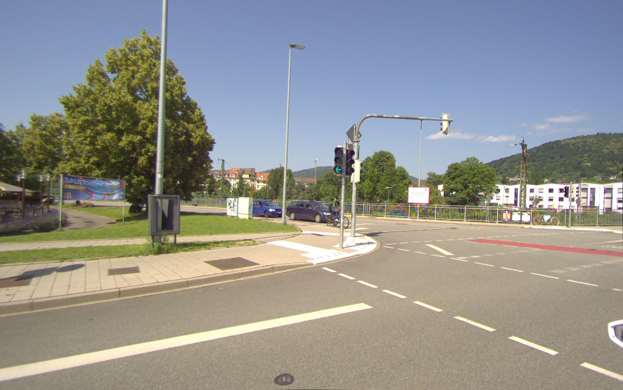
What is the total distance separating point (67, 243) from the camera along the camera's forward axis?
8244 mm

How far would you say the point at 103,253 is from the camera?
686 cm

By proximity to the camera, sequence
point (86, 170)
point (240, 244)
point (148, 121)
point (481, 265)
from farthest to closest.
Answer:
point (86, 170)
point (148, 121)
point (240, 244)
point (481, 265)

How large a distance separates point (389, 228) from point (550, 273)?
10.4 meters

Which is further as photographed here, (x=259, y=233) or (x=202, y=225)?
(x=202, y=225)

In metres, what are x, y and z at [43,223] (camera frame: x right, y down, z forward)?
(-15.52, 1.45, 18.35)

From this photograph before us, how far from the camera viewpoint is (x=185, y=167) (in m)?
23.4

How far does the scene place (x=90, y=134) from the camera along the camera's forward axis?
63.4 ft

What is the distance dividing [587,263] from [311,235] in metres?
7.95

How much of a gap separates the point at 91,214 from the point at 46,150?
438 inches

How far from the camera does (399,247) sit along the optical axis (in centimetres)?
1033

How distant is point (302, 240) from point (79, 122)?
1693 centimetres

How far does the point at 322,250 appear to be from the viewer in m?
9.10

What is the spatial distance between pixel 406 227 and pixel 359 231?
159 inches

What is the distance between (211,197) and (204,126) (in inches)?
1152

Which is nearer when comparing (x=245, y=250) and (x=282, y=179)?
(x=245, y=250)

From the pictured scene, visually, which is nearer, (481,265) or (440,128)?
(481,265)

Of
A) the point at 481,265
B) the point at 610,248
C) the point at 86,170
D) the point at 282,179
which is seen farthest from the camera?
the point at 86,170

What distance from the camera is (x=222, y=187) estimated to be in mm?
69631

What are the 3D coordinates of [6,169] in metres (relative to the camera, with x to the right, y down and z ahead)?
(-38.29, -3.36, 39.78)

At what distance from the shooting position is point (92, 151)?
22.1m

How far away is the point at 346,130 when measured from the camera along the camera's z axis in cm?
1375

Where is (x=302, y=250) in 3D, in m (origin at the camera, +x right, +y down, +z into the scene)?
(-0.32, 1.41, 8.87)
